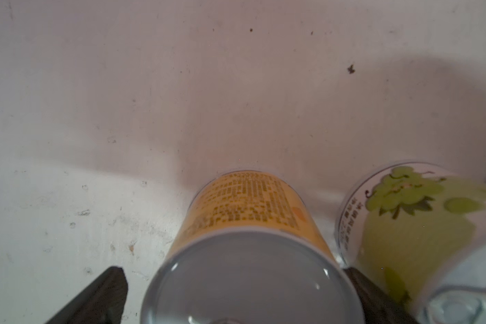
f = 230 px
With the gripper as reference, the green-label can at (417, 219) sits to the right.
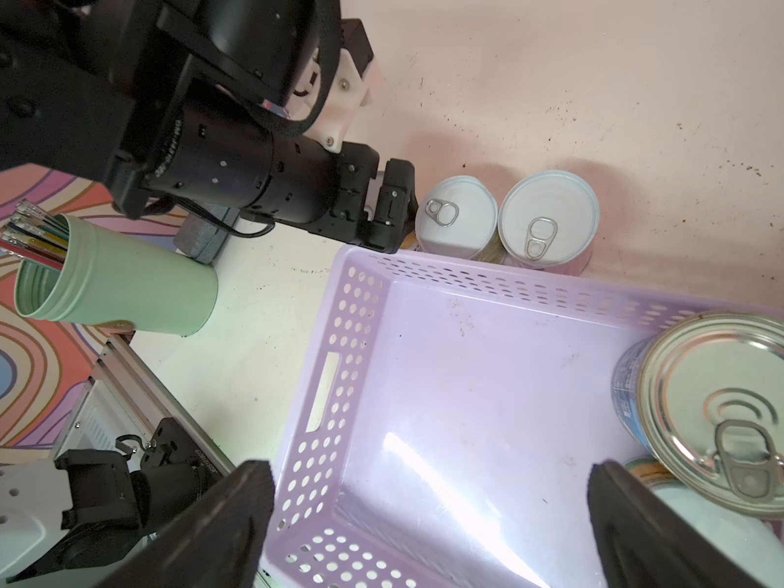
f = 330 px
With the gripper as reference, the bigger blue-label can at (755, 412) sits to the right.
